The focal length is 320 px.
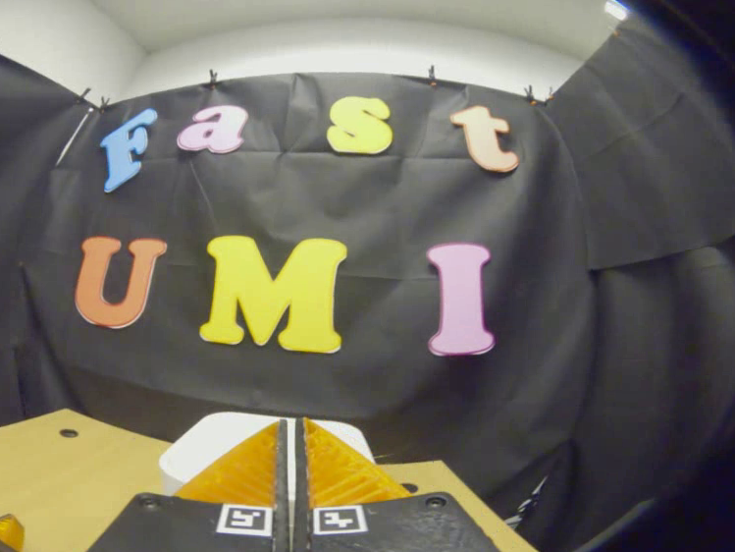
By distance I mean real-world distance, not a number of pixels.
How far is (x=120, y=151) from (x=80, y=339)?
2.376 ft

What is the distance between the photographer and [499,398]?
700mm

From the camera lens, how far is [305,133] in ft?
2.673

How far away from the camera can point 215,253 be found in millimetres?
711

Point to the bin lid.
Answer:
(214, 446)

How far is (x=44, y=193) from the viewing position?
2.003 ft

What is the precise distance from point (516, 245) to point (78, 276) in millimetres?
1246

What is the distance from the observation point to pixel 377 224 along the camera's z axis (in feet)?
2.500

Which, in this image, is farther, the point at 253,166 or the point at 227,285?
the point at 253,166

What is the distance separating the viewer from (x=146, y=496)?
4.9cm

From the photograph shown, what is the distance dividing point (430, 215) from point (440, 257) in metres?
0.127

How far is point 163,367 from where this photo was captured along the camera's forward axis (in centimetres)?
64.0

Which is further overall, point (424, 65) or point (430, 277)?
point (424, 65)

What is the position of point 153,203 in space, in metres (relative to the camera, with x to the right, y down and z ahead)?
(-0.597, -0.246, 0.723)

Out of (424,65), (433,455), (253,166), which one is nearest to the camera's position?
(433,455)

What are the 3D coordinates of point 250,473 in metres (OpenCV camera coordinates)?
(-0.036, 0.079, 0.084)

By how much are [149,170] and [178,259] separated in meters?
0.372

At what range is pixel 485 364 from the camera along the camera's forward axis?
70.6 cm
